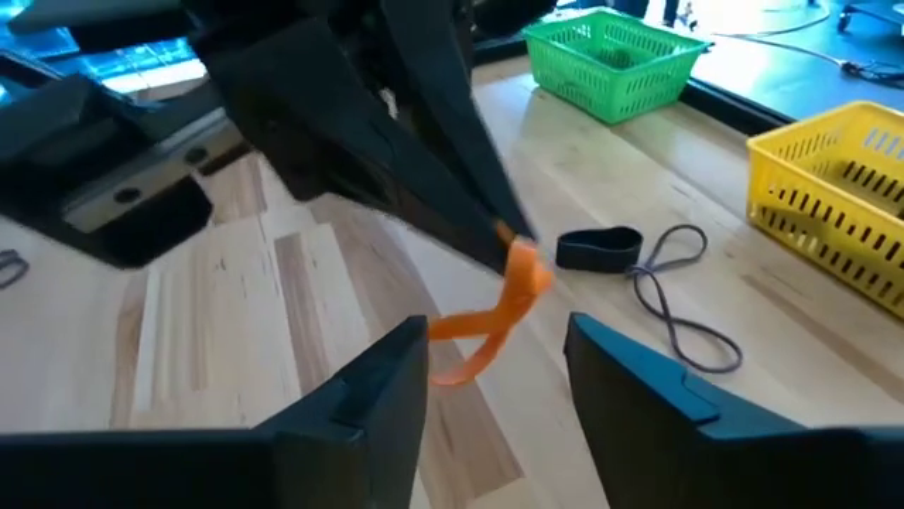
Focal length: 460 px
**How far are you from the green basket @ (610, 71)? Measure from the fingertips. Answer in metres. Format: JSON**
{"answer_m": 0.357}

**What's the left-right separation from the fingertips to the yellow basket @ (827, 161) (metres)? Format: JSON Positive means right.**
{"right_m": 0.253}

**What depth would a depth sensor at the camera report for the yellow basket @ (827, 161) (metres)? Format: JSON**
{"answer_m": 0.329}

